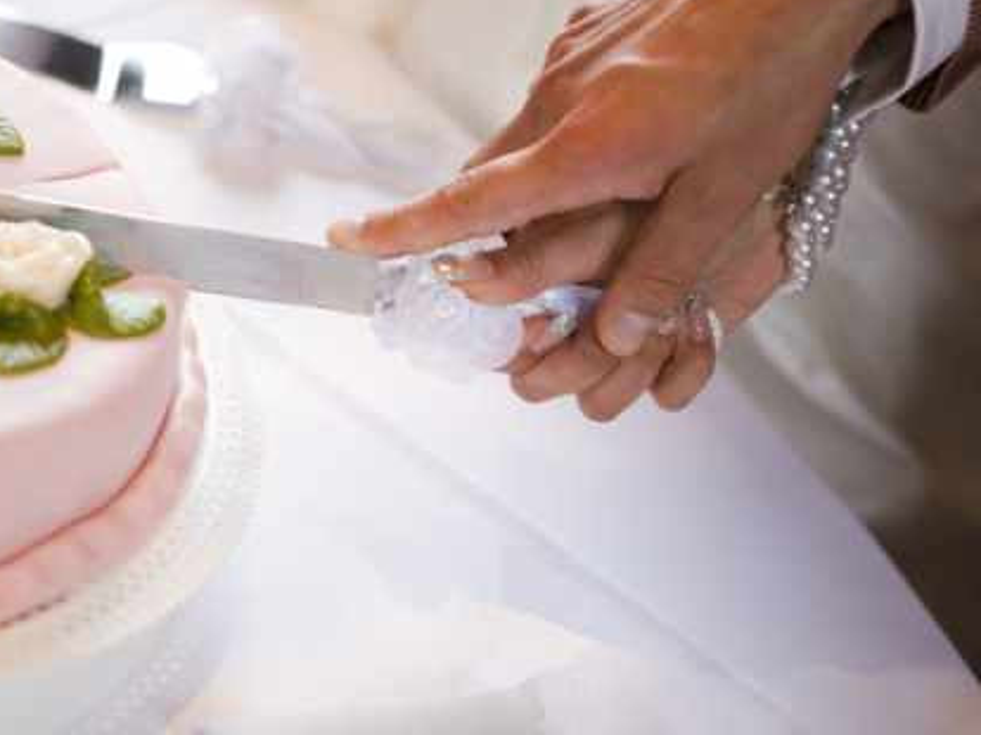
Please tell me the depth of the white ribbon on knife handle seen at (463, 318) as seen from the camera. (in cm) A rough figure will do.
Approximately 90 centimeters.
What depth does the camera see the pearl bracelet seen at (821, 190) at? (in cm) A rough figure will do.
Approximately 97 centimeters.
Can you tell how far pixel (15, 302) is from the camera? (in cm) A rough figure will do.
Approximately 83 centimeters.
